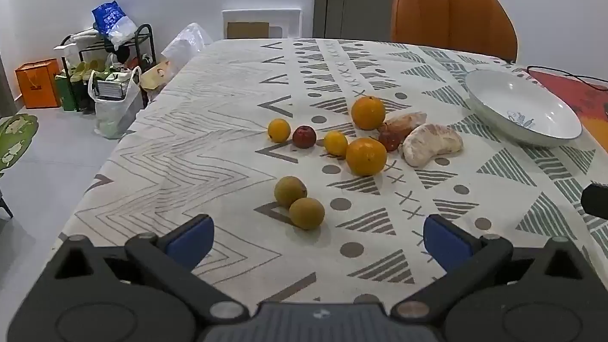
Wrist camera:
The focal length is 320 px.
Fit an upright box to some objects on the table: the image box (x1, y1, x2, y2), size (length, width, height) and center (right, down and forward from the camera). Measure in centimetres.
- small yellow fruit: [289, 198, 325, 230], [2.6, 1.7, 2.0], [0.3, 3.6, 25.0] cm
- brown round fruit: [274, 176, 307, 209], [2.5, 1.7, 2.1], [-1.1, 2.0, 26.8] cm

